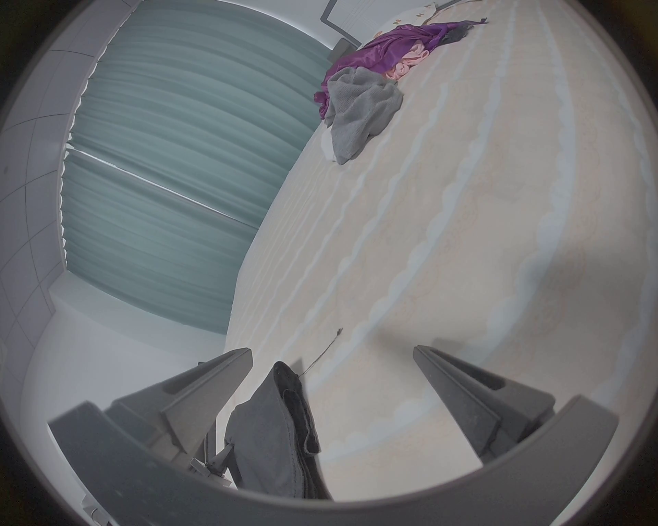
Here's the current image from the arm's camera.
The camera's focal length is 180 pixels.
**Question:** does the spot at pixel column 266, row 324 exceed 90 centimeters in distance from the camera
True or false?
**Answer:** false

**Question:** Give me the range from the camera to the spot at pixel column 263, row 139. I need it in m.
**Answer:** about 1.180 meters

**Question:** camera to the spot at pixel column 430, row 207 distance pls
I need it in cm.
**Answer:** about 13.6 centimeters

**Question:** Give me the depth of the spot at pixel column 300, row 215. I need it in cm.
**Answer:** about 44.2 centimeters

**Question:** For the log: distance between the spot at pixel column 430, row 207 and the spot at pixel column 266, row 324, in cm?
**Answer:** about 36.1 centimeters

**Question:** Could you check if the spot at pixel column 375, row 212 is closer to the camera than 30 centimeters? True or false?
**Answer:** true

